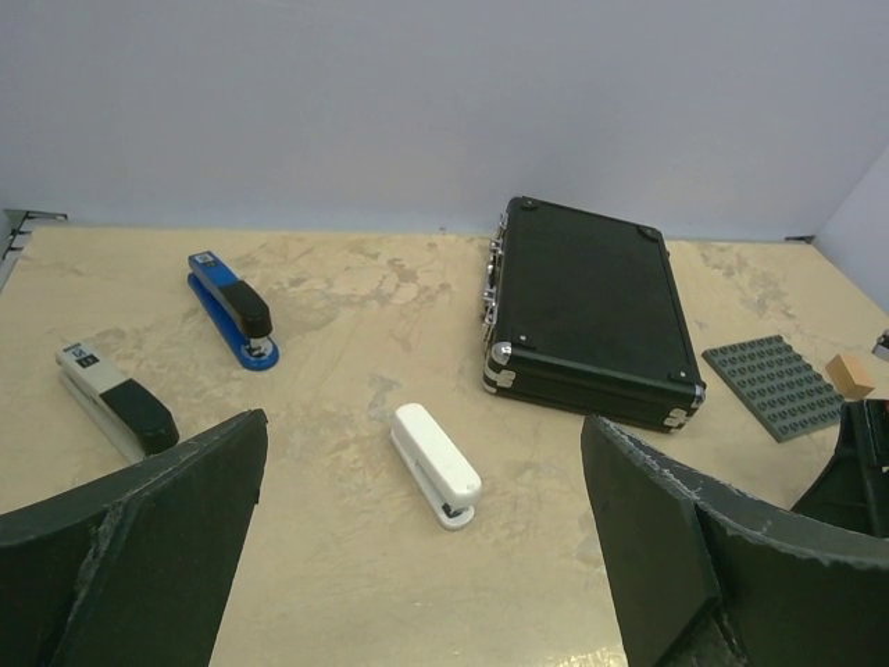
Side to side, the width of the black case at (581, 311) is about 219 mm.
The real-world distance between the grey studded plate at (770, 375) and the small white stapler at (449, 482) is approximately 433 mm.
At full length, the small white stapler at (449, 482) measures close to 106 mm.
